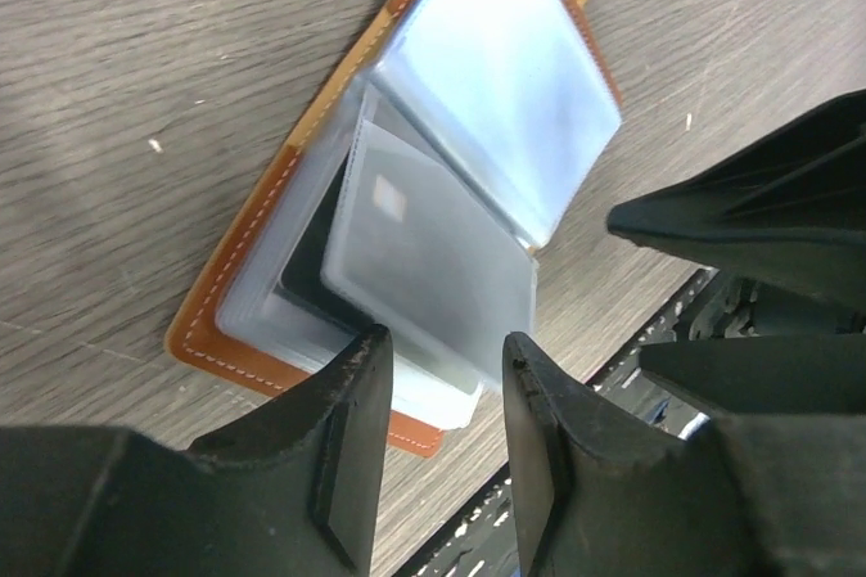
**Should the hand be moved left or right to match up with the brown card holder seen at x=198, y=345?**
Left, I think.

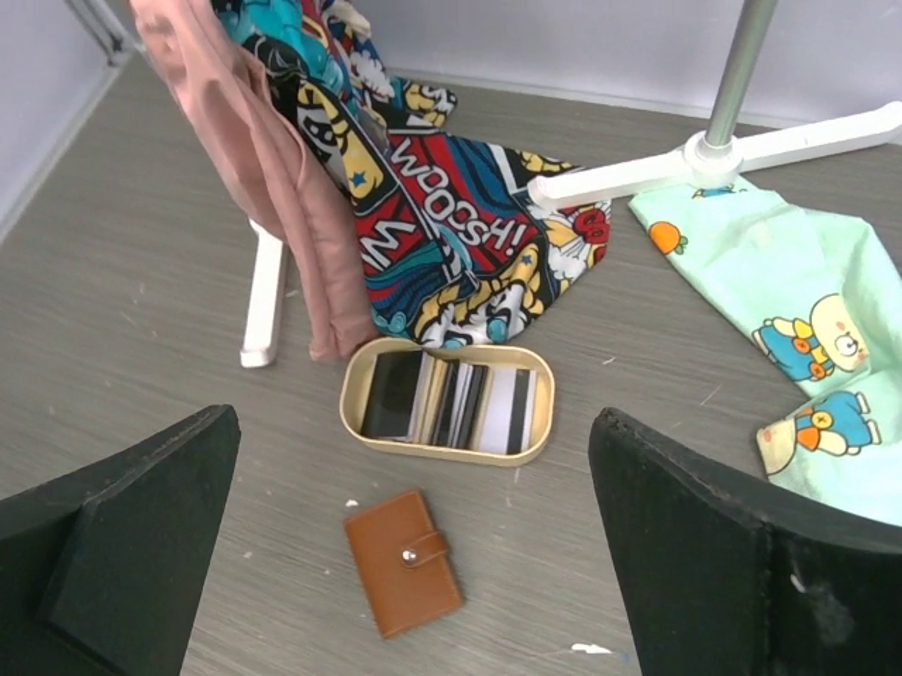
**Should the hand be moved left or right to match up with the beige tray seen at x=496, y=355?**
Right, I think.

